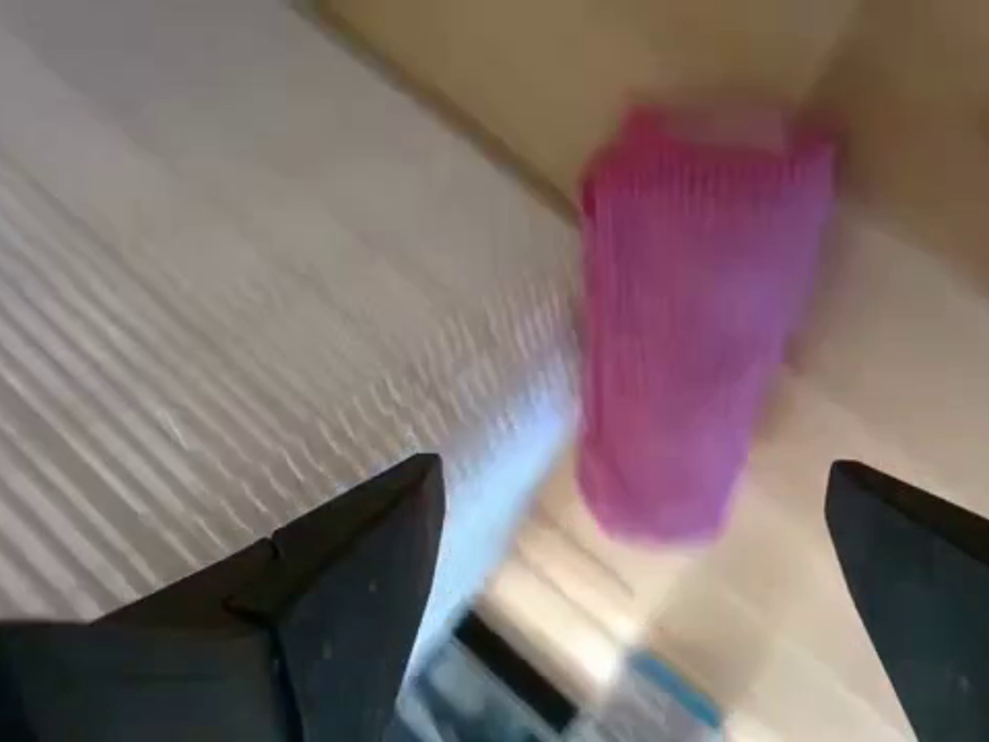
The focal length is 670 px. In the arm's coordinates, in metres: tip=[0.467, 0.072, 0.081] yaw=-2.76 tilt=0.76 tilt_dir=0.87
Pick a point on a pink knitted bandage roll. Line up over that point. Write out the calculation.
Pink knitted bandage roll: at (703, 320)
Where the gripper would land: (836, 305)
Offset right in the image ≈ -0.015 m
Offset up in the image ≈ 0.008 m (measured parallel to the ground, though from here the point appears below the landing spot)
Image right, in the arm's axes = (cos(yaw), sin(yaw)) = (cos(-2.76), sin(-2.76)) = (-0.928, -0.372)
Image up, in the arm's axes = (-sin(yaw), cos(yaw)) = (0.372, -0.928)
Move = offset right × image right + offset up × image up = -0.015 × (-0.928, -0.372) + 0.008 × (0.372, -0.928) = (0.017, -0.002) m
New position = tip + move = (0.467, 0.072) + (0.017, -0.002) = (0.484, 0.070) m
Length of the move = √(0.017² + (-0.002)²) = 0.017 m
Lined up to begin with (within 0.02 m)? 0.017 < 0.02, so yes
